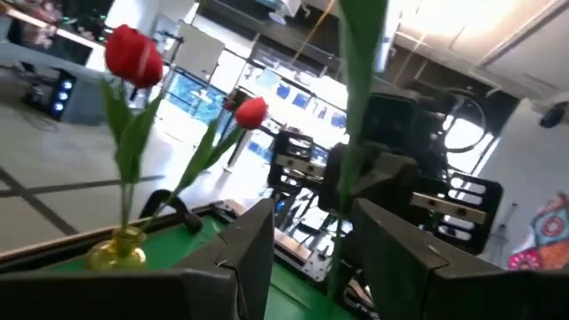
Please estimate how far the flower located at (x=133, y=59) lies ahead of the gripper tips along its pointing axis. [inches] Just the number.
6.9
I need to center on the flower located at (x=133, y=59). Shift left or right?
left
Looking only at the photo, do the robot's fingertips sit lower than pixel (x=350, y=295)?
no
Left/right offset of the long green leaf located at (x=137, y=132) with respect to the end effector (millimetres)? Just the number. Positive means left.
159
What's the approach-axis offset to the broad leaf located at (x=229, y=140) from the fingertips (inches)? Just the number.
9.2
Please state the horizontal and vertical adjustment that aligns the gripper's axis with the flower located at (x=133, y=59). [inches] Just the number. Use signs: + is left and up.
5.9, 2.2
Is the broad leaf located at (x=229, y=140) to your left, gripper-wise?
yes
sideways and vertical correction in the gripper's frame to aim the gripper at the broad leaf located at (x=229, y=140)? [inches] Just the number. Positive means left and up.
3.1, -1.5
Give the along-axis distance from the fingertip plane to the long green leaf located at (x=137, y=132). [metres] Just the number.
0.179
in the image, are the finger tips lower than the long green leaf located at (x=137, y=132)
yes
